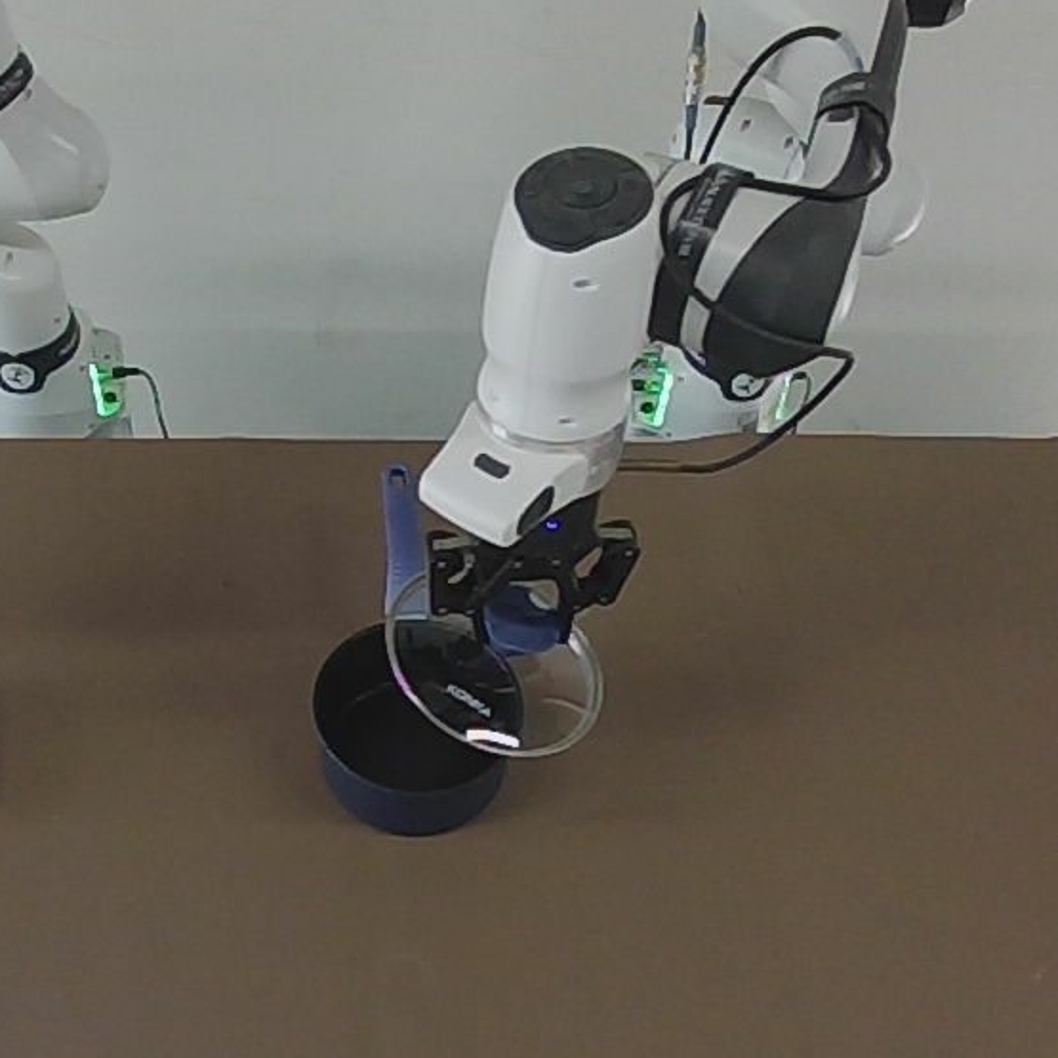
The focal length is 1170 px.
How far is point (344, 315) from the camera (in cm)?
190.3
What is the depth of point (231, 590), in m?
1.123
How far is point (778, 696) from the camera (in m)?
1.051
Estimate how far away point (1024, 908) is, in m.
0.939
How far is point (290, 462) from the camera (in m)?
1.222
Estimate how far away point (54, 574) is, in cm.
113.2
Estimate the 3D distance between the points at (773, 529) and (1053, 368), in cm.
120.8
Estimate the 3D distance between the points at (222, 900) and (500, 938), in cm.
22.2
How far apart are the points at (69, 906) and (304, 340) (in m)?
1.248
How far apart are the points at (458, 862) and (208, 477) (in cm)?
49.5
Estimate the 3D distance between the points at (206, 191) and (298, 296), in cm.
22.4
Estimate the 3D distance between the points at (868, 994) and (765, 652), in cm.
32.0
